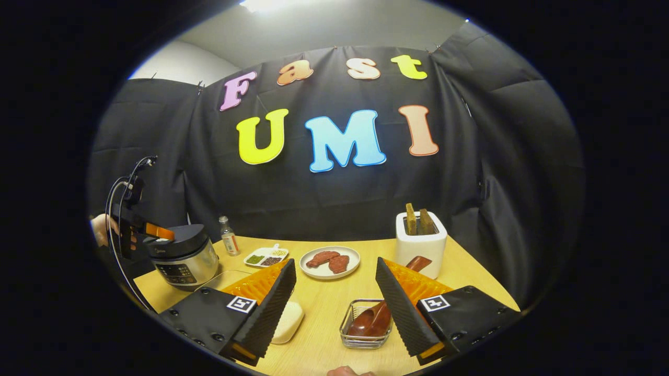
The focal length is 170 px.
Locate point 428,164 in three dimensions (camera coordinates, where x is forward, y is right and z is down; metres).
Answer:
(0.721, 0.450, -0.151)

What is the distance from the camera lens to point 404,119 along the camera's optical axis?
72.0cm

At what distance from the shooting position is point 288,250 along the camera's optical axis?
66.0 centimetres

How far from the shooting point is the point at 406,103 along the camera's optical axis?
2.344 ft

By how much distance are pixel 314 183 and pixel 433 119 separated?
2.400 ft

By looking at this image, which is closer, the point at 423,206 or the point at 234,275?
the point at 234,275

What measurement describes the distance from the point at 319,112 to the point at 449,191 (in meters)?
0.797

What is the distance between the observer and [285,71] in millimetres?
730

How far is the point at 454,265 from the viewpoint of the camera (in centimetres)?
36.4

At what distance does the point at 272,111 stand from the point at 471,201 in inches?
46.85

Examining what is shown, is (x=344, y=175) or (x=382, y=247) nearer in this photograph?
(x=382, y=247)

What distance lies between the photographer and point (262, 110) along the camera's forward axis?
760 millimetres

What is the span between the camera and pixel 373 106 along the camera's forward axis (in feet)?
2.406

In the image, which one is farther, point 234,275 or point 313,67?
point 313,67

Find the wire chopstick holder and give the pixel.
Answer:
[366,331]

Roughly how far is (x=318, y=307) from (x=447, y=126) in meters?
1.019

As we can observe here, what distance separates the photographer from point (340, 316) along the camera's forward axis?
0.268 m

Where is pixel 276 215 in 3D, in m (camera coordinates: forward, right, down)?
(0.814, -0.304, 0.139)
